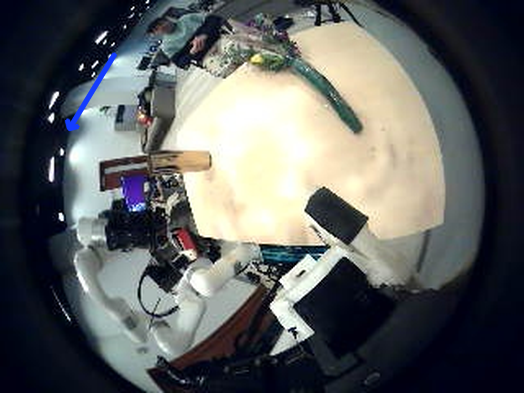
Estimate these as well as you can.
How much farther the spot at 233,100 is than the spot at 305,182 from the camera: 8.2 cm.
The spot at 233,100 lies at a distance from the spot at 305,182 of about 44.4 cm.
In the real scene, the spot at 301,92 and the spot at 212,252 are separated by 241.4 cm, point to point.
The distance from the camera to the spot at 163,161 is 38.8 cm.
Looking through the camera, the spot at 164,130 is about 248.7 cm away.
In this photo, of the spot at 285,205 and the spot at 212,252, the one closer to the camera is the spot at 285,205.
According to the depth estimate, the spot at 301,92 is 29.7 cm from the camera.
